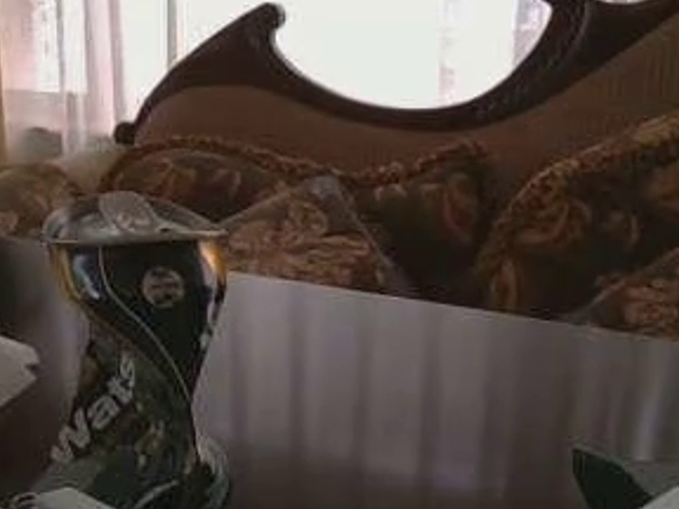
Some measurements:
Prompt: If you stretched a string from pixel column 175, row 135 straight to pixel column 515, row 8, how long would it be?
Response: About 0.87 meters apart.

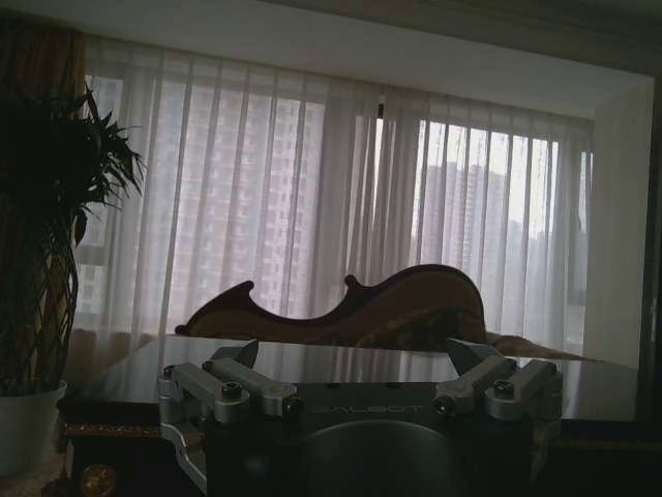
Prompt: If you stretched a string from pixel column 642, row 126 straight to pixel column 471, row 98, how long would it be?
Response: About 1.11 meters apart.

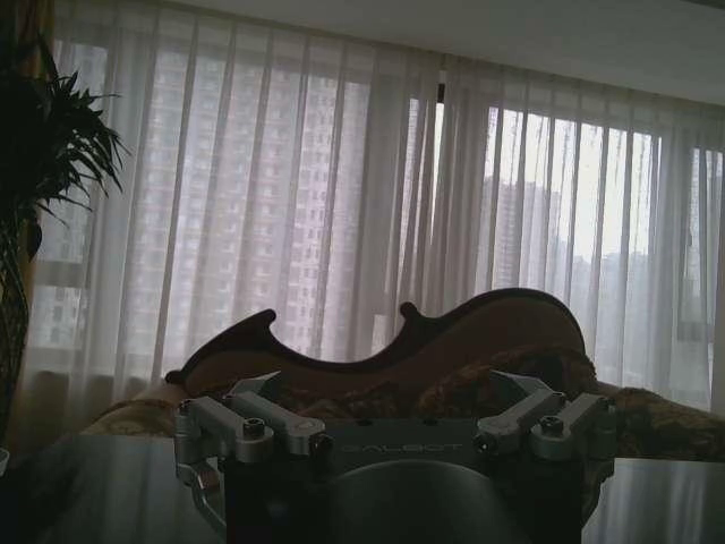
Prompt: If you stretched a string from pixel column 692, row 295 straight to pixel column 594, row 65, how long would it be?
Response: About 1.50 meters apart.

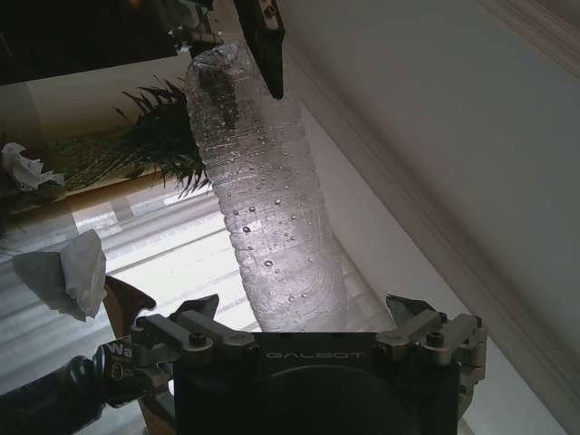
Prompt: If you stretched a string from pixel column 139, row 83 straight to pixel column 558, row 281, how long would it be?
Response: About 2.84 meters apart.

